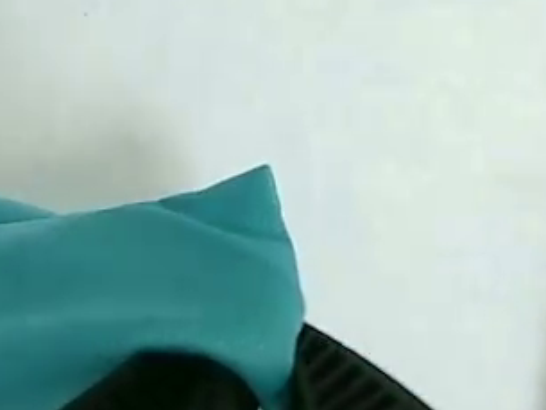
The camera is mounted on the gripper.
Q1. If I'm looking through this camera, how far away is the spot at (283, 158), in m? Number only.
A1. 0.222

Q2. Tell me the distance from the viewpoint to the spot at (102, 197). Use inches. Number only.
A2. 8.6

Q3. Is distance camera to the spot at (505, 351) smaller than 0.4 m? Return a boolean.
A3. True

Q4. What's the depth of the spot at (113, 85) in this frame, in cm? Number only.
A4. 22.7

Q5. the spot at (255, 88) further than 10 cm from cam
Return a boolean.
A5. True

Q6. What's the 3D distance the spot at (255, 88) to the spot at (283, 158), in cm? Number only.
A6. 2.2

